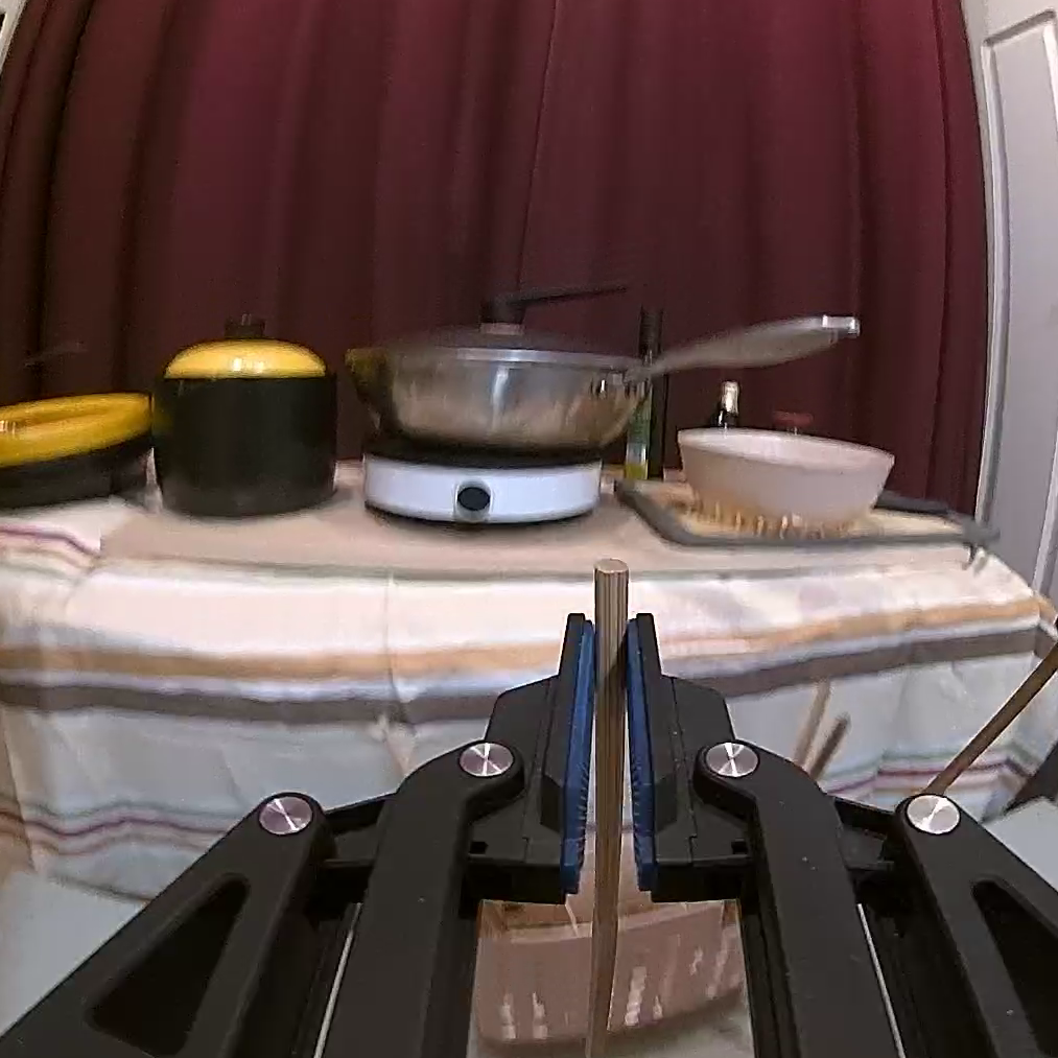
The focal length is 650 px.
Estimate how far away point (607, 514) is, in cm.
71.0
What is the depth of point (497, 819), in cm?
7.1
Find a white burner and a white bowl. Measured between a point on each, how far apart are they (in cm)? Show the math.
White burner: at (432, 492), depth ≈ 56.2 cm
White bowl: at (763, 473), depth ≈ 59.0 cm
Difference in the image plane ≈ 30.2 cm
Depth difference = 59.0 − 56.2 = 2.8 cm
Distance = √(difference in the image plane² + depth difference²) = √(30.2² + 2.8²) = 30.3 cm
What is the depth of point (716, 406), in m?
1.006
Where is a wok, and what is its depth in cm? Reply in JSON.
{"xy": [502, 388], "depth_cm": 54.1}
